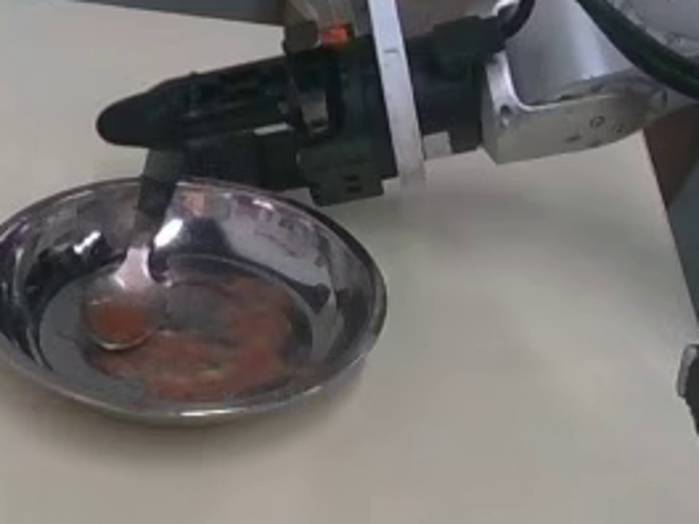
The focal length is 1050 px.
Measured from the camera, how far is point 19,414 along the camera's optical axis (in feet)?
1.026

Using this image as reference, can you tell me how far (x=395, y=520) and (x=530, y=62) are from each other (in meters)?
0.166

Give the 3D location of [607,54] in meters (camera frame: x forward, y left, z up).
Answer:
(0.362, -0.085, 0.069)

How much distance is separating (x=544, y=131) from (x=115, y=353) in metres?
0.169

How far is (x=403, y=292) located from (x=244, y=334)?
2.67 inches

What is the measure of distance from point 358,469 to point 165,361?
7.3cm

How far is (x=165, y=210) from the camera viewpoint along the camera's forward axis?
1.260 ft

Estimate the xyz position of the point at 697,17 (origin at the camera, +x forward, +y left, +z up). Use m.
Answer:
(0.353, -0.111, 0.079)

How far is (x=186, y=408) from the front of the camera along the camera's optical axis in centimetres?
30.1

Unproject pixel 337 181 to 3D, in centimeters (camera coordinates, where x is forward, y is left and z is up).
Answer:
(39.3, 0.5, 2.9)

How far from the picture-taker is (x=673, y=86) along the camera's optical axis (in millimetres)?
357

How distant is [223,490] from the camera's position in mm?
298

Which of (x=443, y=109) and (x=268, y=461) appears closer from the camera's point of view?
(x=268, y=461)

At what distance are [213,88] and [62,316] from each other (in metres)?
0.106

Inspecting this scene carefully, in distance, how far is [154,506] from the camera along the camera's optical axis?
289 millimetres

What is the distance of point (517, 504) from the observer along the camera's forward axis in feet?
1.011

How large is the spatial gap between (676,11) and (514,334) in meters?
0.120

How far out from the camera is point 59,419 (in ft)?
1.027

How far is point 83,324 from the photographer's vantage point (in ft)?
1.129

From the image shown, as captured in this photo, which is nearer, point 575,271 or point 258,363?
point 258,363
